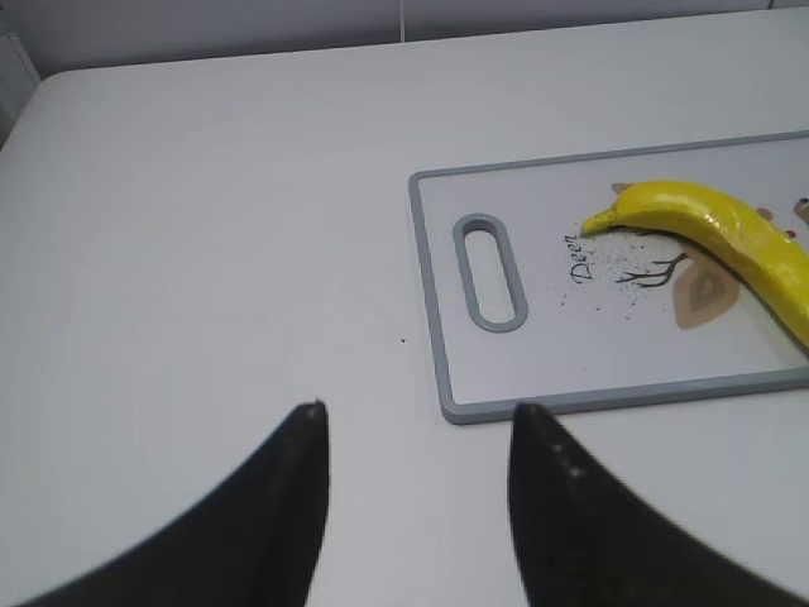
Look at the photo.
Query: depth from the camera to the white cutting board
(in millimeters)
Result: roughly 410mm
